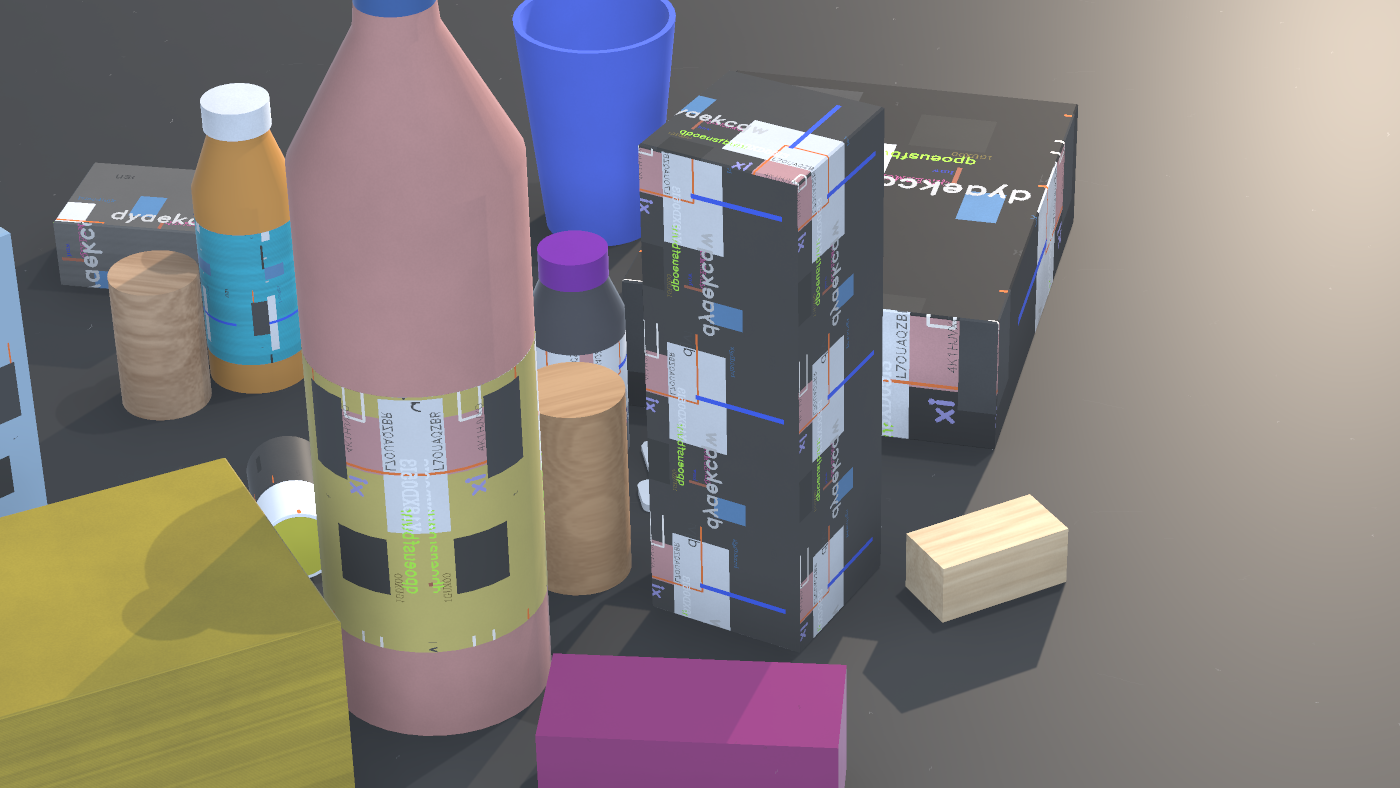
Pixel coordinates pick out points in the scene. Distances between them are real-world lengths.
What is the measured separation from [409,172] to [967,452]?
0.377 m

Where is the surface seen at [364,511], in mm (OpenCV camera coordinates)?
(-126, 44, 1370)

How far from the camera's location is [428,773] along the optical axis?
1.399m

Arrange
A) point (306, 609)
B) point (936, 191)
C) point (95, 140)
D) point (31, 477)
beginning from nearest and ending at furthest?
point (306, 609) < point (31, 477) < point (936, 191) < point (95, 140)

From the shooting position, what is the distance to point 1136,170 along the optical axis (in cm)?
179.9

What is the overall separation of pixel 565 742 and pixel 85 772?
0.174 m

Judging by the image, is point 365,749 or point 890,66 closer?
point 365,749

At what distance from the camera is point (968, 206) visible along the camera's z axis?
5.374 feet

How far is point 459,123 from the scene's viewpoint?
1.302 meters

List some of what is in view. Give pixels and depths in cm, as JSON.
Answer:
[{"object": "cylinder", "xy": [584, 477], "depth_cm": 146.8}]

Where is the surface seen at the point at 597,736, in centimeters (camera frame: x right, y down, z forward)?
(-3.8, 12.5, 133.6)

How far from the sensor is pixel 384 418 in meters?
1.343

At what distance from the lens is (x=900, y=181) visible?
1659 millimetres

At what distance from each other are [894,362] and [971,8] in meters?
0.433

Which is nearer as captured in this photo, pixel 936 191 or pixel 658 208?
pixel 658 208

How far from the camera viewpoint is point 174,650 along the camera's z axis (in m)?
1.316

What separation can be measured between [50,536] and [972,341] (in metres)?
0.411

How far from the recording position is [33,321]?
169.5cm
